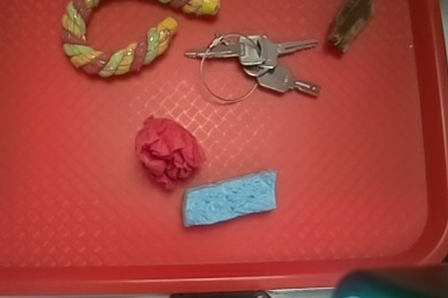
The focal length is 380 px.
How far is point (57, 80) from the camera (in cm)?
29.1
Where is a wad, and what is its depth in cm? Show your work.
Position in the image: (168, 151)
Opposite edges: (142, 127), (191, 176)
Apparent span = √((191 - 142)² + (176 - 127)²) = 69 px
Actual span ≈ 4.7 cm
Distance from the camera = focal length · actual span / apparent span = 380 · 4.7 / 69 = 25.9 cm
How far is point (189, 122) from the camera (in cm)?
29.1
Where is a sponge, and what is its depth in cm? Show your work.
Position in the image: (231, 197)
Opposite edges: (182, 211), (276, 189)
Apparent span = √((276 - 182)² + (211 - 189)²) = 97 px
Actual span ≈ 6.8 cm
Distance from the camera = focal length · actual span / apparent span = 380 · 6.8 / 97 = 26.6 cm
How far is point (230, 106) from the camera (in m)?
0.293
